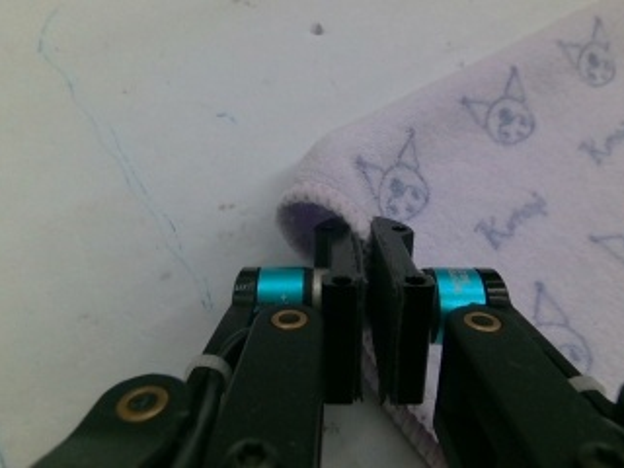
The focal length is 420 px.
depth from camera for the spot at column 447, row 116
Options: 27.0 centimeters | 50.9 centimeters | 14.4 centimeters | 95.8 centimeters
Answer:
14.4 centimeters
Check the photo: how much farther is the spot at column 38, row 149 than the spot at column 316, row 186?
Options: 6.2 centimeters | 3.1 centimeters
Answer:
3.1 centimeters
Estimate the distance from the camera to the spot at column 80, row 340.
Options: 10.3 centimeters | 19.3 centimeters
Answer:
10.3 centimeters
